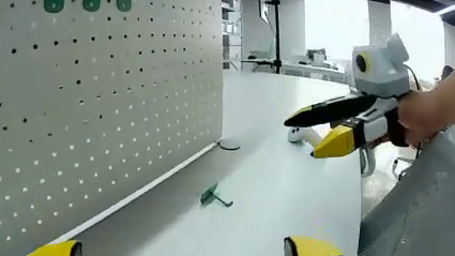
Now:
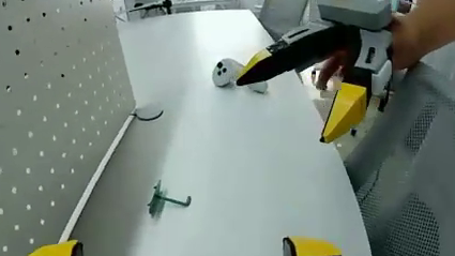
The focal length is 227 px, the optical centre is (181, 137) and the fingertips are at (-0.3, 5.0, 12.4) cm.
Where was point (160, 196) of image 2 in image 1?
[213, 194]
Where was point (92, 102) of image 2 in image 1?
[182, 123]
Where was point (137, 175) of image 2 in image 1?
[202, 178]
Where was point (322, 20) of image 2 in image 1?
[356, 91]
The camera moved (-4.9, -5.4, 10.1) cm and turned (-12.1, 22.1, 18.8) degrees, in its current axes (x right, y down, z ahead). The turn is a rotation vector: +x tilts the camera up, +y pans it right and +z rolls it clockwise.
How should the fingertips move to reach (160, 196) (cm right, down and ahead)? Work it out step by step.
Match in image 1: (213, 194)
Lens distortion: small
Without the rotation = (213, 194) rotated by (12.1, -22.1, -18.8) degrees = (134, 147)
Parallax in y = 147 - 196 = -49 px
Pixels from centre = 147 - 137 = 10 px
Depth = (focal length * move down - pixels from centre * move ahead) / parallax = (227 * (-5.4) - 10 * 10.1) / (-49) = (-1225.8 - 101) / (-49) = -1326.8 / (-49) = 27.1 cm
Right of the camera: about -2.7 cm
Down from the camera: about 7.2 cm
From the fingertips = (right, down, depth) - fingertips = (-2.7, 7.2, 27.1) - (-0.3, 5.0, 12.4) = (-2.4, 2.2, 14.7) cm
Would the fingertips close on that exact spot? no
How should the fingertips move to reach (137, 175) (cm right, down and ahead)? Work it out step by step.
Match in image 1: (202, 178)
Lens distortion: small
Without the rotation = (202, 178) rotated by (12.1, -22.1, -18.8) degrees = (119, 136)
Parallax in y = 136 - 175 = -39 px
Pixels from centre = 136 - 137 = -1 px
Depth = (focal length * move down - pixels from centre * move ahead) / parallax = (227 * (-5.4) - (-1) * 10.1) / (-39) = (-1225.8 - (-10.1)) / (-39) = -1215.7 / (-39) = 31.2 cm
Right of the camera: about -6.3 cm
Down from the camera: about 5.3 cm
From the fingertips = (right, down, depth) - fingertips = (-6.3, 5.3, 31.2) - (-0.3, 5.0, 12.4) = (-6.0, 0.3, 18.8) cm
Would the fingertips close on that exact spot? no
